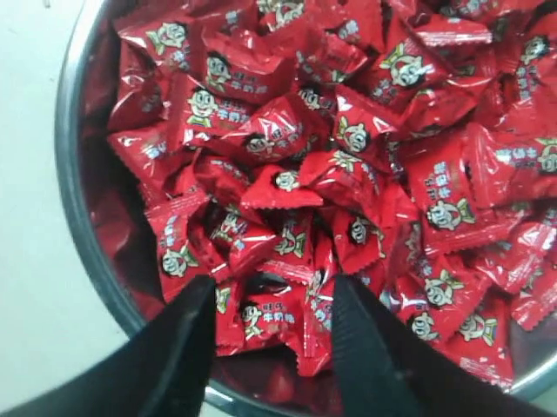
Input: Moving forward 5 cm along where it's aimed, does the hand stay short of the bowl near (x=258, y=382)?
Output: No.
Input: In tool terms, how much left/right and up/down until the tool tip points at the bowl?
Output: 0.7 cm left, then 5.6 cm down.
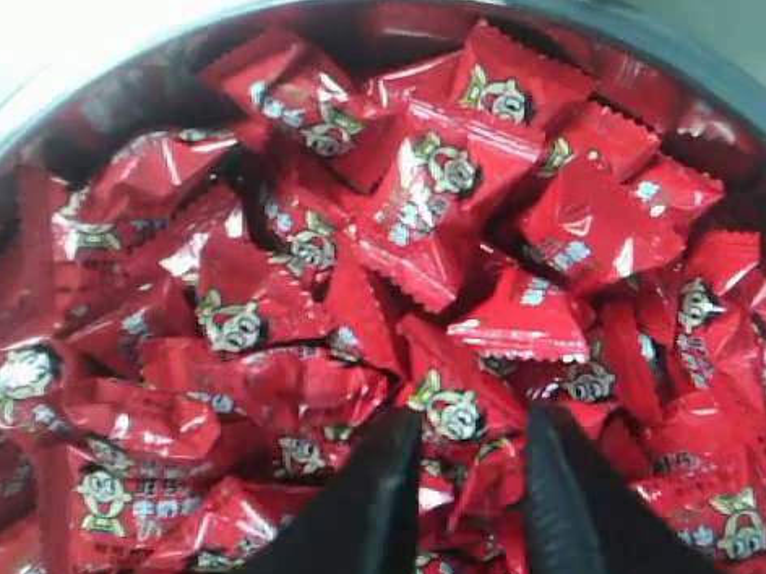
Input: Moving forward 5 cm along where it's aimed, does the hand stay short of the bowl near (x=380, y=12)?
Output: Yes.
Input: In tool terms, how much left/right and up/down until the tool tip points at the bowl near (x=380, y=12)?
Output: 1.9 cm left, then 6.0 cm up.
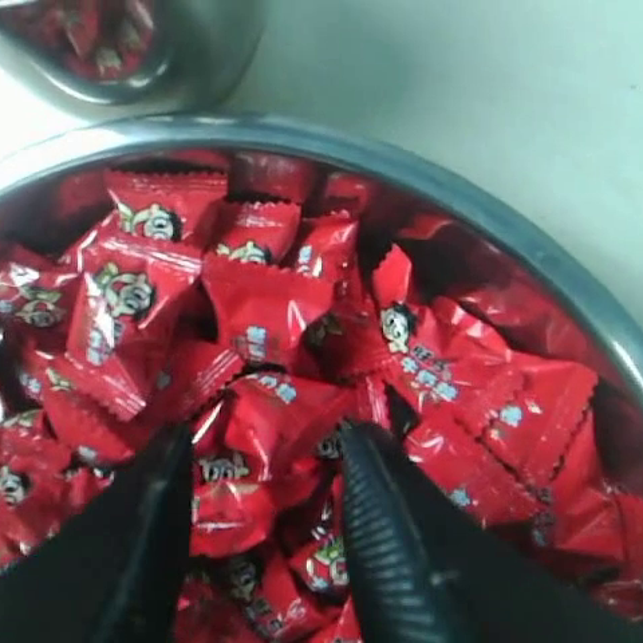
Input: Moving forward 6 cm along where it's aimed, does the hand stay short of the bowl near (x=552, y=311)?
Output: No.
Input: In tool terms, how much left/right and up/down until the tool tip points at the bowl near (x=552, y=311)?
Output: 6.0 cm right, then 1.9 cm up.
